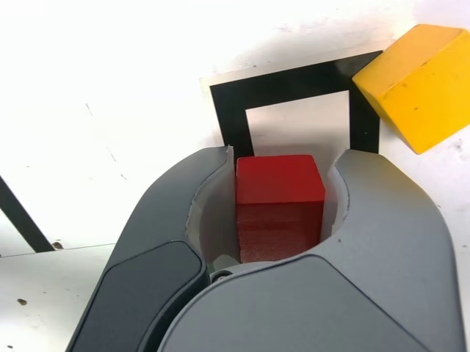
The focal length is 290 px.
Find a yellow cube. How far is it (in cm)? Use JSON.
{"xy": [415, 84], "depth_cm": 12.4}
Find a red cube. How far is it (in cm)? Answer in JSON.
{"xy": [284, 225], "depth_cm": 12.6}
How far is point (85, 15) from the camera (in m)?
0.153
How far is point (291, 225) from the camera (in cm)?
12.5
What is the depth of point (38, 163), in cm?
20.3
